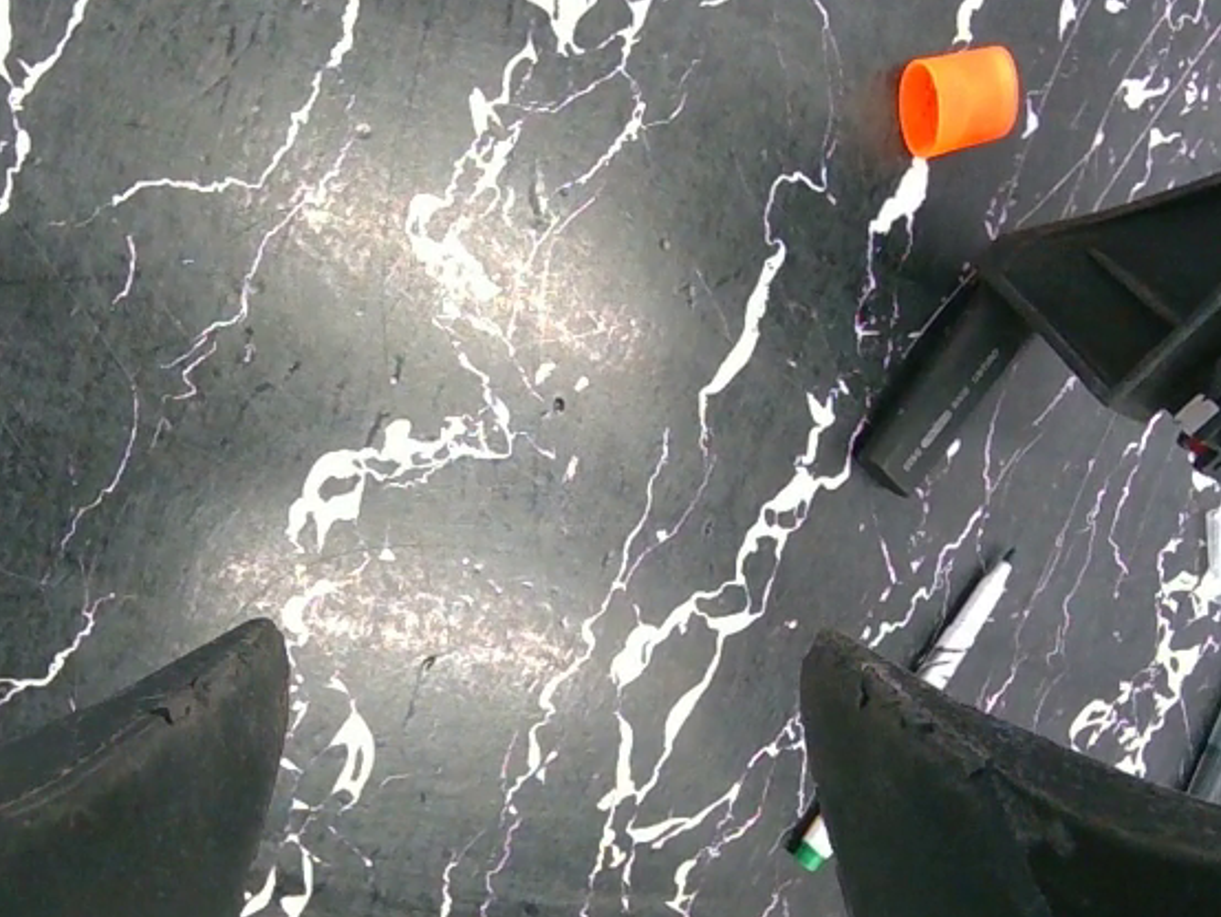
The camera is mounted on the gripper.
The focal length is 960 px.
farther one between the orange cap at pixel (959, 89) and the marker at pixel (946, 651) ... the marker
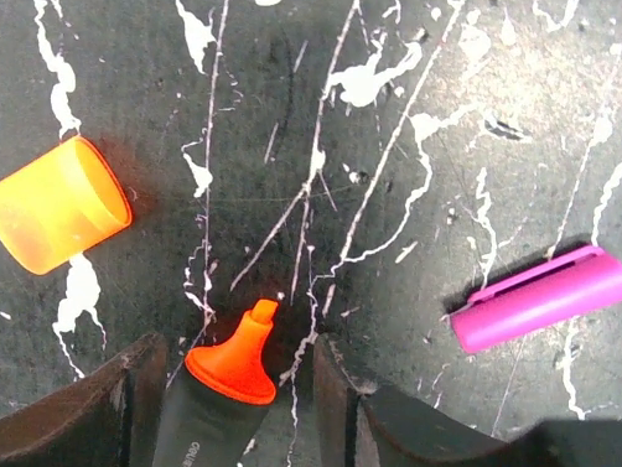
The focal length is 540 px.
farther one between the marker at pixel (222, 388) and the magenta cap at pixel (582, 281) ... the marker
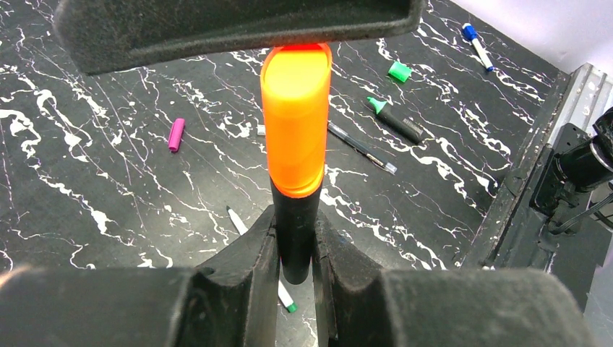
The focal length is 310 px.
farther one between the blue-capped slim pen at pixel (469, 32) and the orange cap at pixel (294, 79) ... the blue-capped slim pen
